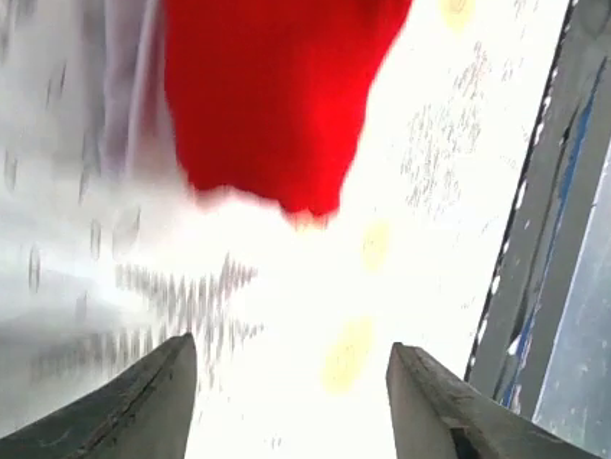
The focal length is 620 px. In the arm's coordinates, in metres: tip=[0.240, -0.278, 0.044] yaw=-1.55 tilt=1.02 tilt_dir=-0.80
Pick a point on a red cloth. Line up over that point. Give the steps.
Red cloth: pixel (287, 0)
Spot straight below the gripper: (203, 330)
Offset right in the picture ≈ -0.014 m, after correcting for the viewing angle (in raw pixels, the point is right of the landing spot)
Offset up in the picture ≈ 0.077 m
Picture right, in the arm's axes = (cos(yaw), sin(yaw)) = (cos(-1.55), sin(-1.55)) = (0.021, -1.000)
Picture up, in the arm's axes = (-sin(yaw), cos(yaw)) = (1.000, 0.021)
Move = offset right × picture right + offset up × picture up = -0.014 × (0.021, -1.000) + 0.077 × (1.000, 0.021) = (0.077, 0.016) m
Goal = tip + move = (0.240, -0.278) + (0.077, 0.016) = (0.317, -0.262) m
Distance to move = √(0.077² + 0.016²) = 0.079 m
Already lined up (within 0.02 m)? 0.079 ≥ 0.02, so no
